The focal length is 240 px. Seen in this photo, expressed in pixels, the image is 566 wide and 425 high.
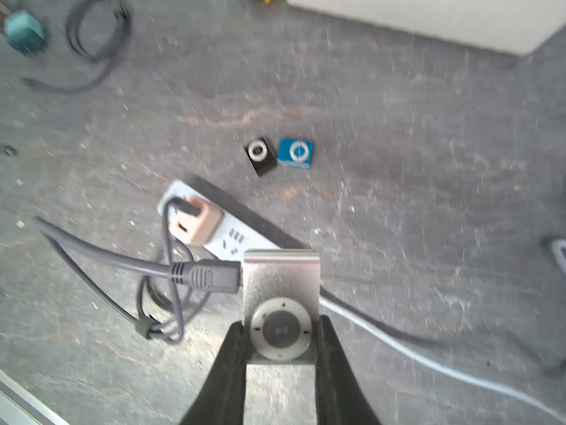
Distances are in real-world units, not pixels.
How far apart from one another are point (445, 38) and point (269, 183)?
27.2 cm

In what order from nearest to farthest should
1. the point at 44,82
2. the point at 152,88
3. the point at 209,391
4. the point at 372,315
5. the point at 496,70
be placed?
the point at 209,391 < the point at 372,315 < the point at 496,70 < the point at 152,88 < the point at 44,82

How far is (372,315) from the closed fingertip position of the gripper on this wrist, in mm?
198

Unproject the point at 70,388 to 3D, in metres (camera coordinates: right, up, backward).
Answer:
(-0.252, -0.194, -0.278)

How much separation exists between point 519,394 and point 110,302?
0.443 metres

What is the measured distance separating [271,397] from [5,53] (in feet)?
2.101

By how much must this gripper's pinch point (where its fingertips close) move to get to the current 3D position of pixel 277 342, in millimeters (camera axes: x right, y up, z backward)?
(1, 4, 8)

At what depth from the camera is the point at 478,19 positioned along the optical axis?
10.18 inches

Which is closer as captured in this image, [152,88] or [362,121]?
[362,121]

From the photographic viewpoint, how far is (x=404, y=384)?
9.75 inches

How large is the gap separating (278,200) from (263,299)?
20.4 centimetres

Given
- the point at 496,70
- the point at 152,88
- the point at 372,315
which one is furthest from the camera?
the point at 152,88

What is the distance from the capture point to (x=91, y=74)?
0.350m

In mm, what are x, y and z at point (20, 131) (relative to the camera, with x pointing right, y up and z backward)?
(-405, 117, -347)

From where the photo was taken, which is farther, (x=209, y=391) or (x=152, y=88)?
(x=152, y=88)

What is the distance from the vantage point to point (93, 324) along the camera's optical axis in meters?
0.288

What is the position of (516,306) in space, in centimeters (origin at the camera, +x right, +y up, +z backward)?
(23.4, -8.8, -25.0)

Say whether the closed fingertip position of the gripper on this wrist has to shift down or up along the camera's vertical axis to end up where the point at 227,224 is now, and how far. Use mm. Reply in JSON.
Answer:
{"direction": "up", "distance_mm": 36}

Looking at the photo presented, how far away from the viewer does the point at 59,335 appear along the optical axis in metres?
0.290

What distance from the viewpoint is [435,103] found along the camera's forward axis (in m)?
0.290

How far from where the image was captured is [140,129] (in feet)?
1.069

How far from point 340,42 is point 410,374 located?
0.374 meters

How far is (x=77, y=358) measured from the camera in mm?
283

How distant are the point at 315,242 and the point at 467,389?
19.4 centimetres

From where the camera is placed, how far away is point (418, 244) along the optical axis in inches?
10.52

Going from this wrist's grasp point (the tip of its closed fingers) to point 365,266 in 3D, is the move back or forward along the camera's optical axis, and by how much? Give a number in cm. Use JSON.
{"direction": "forward", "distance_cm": 17.2}

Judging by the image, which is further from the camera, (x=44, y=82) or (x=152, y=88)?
(x=44, y=82)
